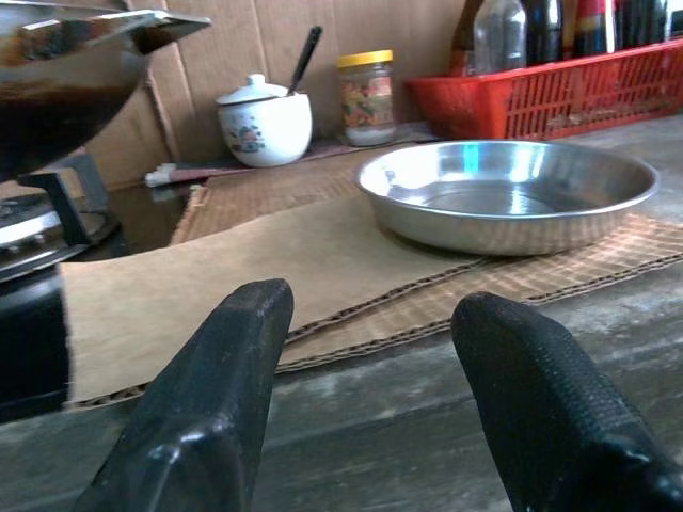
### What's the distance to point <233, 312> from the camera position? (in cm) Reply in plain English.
Somewhere near 8.1cm.

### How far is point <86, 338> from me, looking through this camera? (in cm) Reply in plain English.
Looks like 19.1cm.

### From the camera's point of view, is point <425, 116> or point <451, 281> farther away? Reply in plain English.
Point <425, 116> is further away.

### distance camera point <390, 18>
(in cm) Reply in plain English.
62.6cm or so.

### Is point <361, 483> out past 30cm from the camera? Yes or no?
no

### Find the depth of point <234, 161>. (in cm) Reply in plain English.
61.2cm, roughly.

